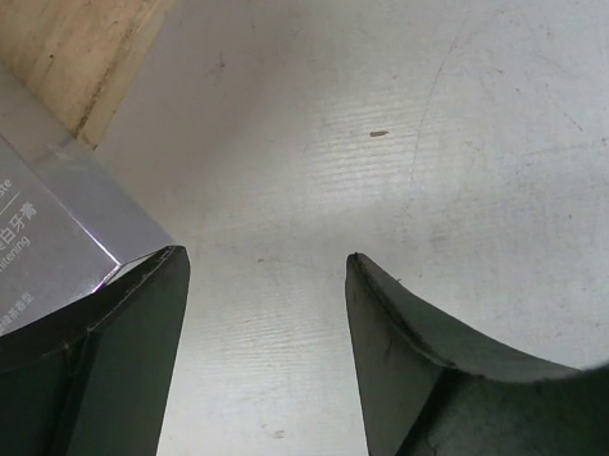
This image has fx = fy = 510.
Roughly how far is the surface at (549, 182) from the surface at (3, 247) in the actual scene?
My estimate is 0.327 m.
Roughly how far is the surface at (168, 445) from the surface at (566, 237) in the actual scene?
My estimate is 0.327 m.
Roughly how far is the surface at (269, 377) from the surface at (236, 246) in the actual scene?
My estimate is 0.100 m.
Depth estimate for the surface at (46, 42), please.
It's roughly 0.151 m from the lens.
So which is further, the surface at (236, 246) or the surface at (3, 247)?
The surface at (236, 246) is the farther one.
